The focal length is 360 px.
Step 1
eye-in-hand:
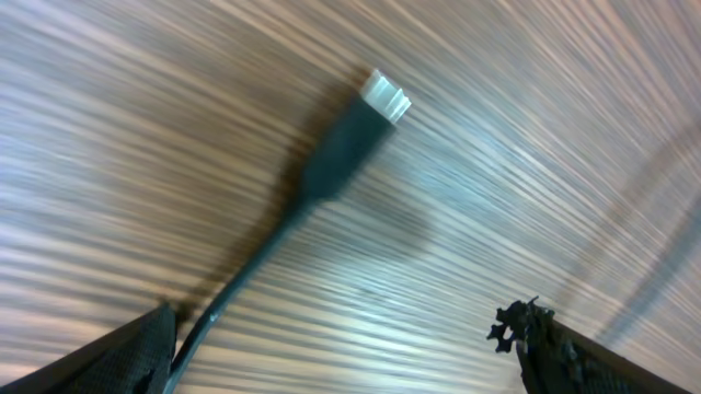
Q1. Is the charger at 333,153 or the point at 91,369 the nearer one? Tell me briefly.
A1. That would be the point at 91,369.

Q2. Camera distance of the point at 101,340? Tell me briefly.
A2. 7.1 centimeters.

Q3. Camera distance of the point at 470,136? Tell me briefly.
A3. Estimated at 9.6 centimeters.

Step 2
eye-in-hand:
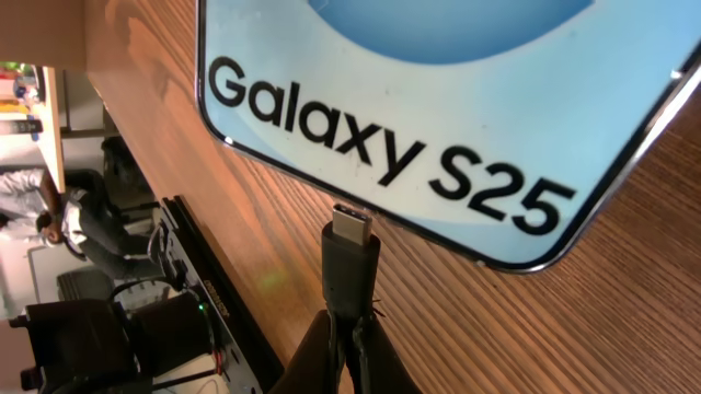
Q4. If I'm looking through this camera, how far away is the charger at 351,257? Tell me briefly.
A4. I'd say 8.3 centimeters.

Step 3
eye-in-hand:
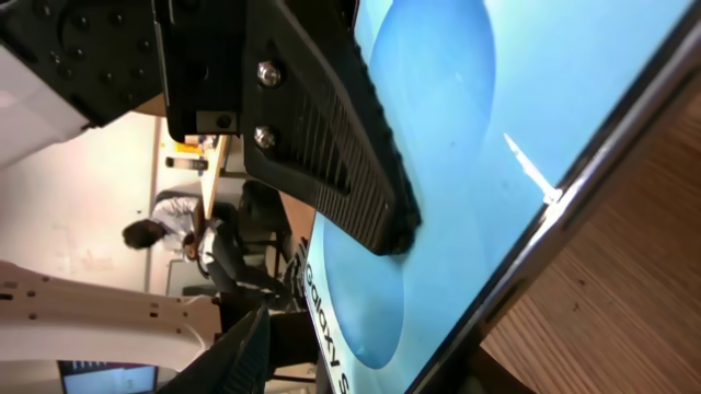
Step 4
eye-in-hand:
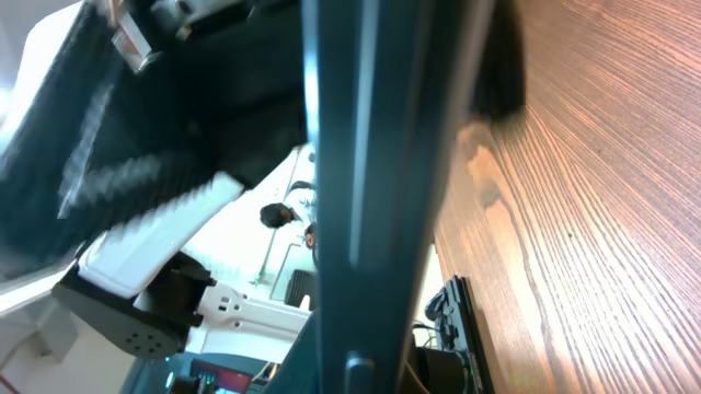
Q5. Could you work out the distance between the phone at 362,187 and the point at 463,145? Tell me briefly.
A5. Looks like 66.2 centimeters.

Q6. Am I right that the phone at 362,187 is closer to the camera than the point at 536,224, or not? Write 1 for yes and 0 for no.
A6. 1

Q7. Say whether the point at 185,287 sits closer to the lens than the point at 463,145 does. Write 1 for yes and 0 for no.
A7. 1

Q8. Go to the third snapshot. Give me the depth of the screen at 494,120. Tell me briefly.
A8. Maybe 5.2 centimeters.

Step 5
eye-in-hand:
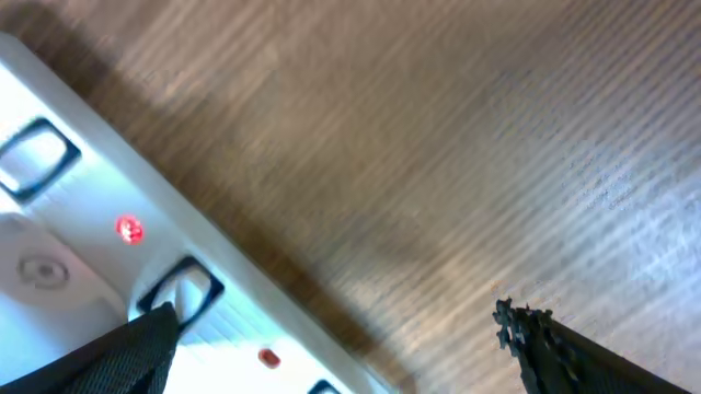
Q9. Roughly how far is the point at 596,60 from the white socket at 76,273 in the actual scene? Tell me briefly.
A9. Around 14.8 centimeters.

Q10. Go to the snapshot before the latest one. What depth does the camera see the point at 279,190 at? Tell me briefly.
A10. 299.0 centimeters or so.

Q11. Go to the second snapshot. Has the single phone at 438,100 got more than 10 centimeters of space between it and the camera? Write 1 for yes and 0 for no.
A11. 0

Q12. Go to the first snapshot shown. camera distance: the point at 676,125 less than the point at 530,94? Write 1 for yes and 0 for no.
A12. 0

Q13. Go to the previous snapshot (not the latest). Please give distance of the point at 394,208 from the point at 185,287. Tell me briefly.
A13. I'd say 36.1 centimeters.

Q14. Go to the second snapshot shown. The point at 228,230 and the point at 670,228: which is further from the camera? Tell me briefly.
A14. I'd go with the point at 228,230.

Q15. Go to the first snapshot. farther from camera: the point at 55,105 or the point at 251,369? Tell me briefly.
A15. The point at 251,369, I'd say.

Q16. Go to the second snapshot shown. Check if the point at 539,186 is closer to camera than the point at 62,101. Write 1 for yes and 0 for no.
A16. 1

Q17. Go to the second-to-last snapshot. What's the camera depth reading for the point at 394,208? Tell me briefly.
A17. 5.1 centimeters from the camera.

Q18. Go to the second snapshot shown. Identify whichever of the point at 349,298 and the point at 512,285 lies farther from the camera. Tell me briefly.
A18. The more distant is the point at 512,285.

